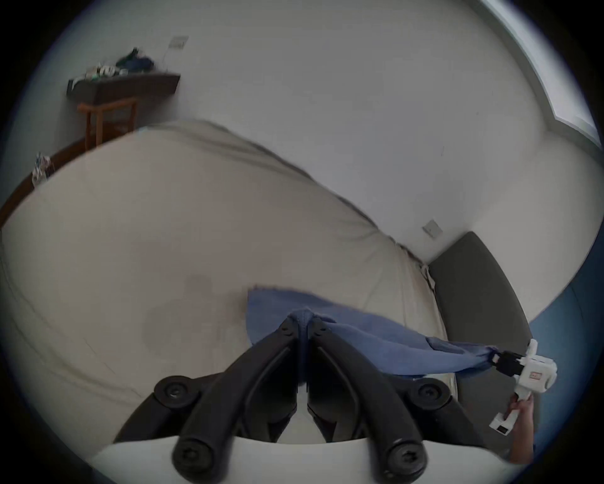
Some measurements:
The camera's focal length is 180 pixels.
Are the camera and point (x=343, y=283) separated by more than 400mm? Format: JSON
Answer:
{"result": true}
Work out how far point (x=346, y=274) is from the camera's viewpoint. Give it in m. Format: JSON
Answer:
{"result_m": 0.595}
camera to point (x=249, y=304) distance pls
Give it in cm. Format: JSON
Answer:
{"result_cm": 33.3}
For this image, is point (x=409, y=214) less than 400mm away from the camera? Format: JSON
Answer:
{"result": false}
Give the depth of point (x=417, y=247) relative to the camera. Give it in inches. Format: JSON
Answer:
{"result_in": 46.0}
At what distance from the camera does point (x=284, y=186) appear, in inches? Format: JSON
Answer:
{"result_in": 29.9}
